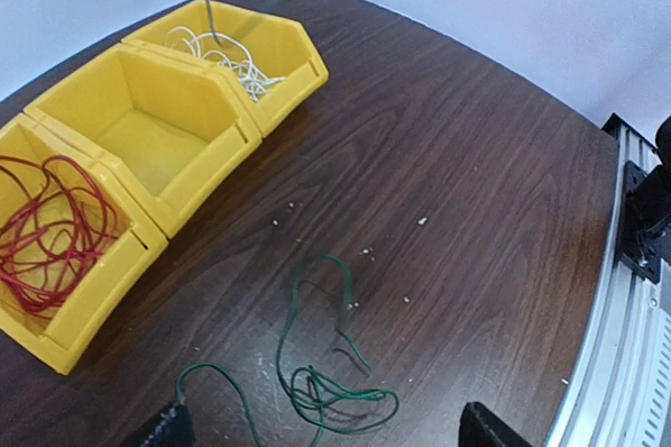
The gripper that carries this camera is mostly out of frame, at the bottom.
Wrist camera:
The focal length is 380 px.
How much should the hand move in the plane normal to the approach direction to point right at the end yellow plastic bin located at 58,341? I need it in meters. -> left: 0.165 m and down: 0.054 m
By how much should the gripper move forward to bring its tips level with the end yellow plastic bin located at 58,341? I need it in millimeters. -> 79 mm
